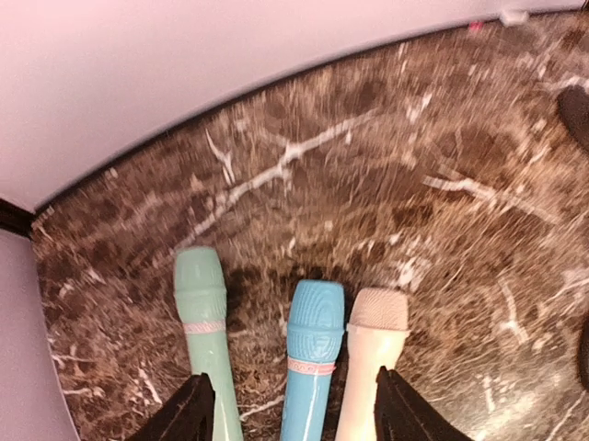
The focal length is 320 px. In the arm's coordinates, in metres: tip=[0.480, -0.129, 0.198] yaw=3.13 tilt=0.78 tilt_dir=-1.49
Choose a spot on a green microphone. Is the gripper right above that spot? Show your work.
Green microphone: at (201, 293)
Spot straight below the gripper: (310, 358)
Gap right in the picture ≈ -0.086 m
Gap up in the picture ≈ 0.049 m
Picture right, in the arm's axes = (cos(yaw), sin(yaw)) = (cos(3.13), sin(3.13)) = (-1.000, 0.012)
Picture up, in the arm's axes = (-sin(yaw), cos(yaw)) = (-0.012, -1.000)
Move = gap right × picture right + gap up × picture up = -0.086 × (-1.000, 0.012) + 0.049 × (-0.012, -1.000) = (0.085, -0.050) m
Goal = tip + move = (0.480, -0.129) + (0.085, -0.050) = (0.565, -0.179) m
Length of the move = √(0.085² + (-0.050)²) = 0.099 m
Lined up (within 0.02 m)? 0.099 ≥ 0.02, so no
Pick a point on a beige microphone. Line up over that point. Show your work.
Beige microphone: at (377, 326)
Spot straight below the gripper: (310, 358)
Gap right in the picture ≈ 0.048 m
Gap up in the picture ≈ 0.021 m
Picture right, in the arm's axes = (cos(yaw), sin(yaw)) = (cos(3.13), sin(3.13)) = (-1.000, 0.012)
Picture up, in the arm's axes = (-sin(yaw), cos(yaw)) = (-0.012, -1.000)
Move = gap right × picture right + gap up × picture up = 0.048 × (-1.000, 0.012) + 0.021 × (-0.012, -1.000) = (-0.048, -0.020) m
Goal = tip + move = (0.480, -0.129) + (-0.048, -0.020) = (0.432, -0.149) m
Length of the move = √((-0.048)² + (-0.020)²) = 0.052 m
Lined up already (within 0.02 m)? 0.052 ≥ 0.02, so no
